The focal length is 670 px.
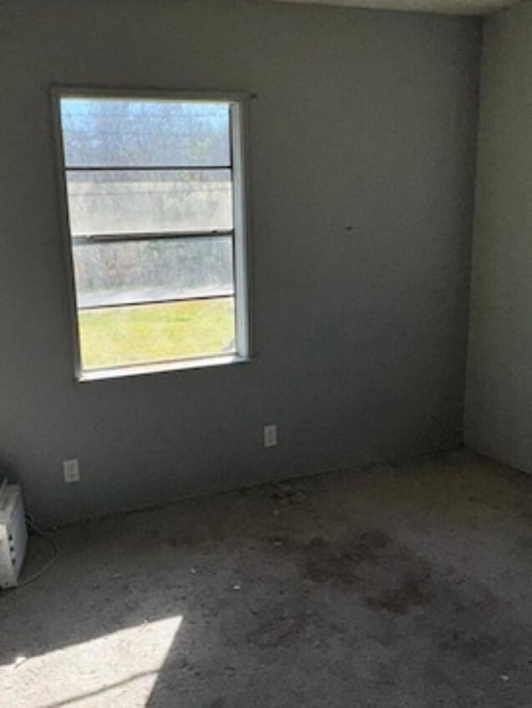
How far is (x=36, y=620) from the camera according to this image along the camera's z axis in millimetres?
2502

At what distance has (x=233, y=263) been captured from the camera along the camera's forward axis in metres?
3.51

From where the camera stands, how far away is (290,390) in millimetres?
3731

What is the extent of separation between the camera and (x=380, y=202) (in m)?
3.78

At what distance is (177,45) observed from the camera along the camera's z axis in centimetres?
315

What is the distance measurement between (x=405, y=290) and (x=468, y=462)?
1.10 m

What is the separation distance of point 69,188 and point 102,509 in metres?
1.59

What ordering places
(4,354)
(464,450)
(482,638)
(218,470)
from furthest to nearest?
(464,450)
(218,470)
(4,354)
(482,638)

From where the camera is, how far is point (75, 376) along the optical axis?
10.4 ft

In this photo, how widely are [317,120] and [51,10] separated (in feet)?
4.54

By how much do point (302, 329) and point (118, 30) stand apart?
172 centimetres

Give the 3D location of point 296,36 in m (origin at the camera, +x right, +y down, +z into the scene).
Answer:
(0.14, -1.58, 3.41)

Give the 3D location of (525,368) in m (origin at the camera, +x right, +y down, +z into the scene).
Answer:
(1.44, 0.09, 3.87)

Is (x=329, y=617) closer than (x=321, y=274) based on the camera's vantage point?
Yes

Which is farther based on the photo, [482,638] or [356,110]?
[356,110]

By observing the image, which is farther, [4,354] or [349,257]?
[349,257]

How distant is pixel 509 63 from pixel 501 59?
0.21 feet

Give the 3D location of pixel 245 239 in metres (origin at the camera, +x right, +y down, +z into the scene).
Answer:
(-0.12, -0.58, 3.43)

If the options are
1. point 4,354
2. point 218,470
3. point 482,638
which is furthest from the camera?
point 218,470

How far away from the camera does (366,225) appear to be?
377cm

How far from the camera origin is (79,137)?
3.05 metres

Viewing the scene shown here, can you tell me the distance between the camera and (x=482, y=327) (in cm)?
413

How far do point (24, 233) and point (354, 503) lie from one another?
212 centimetres
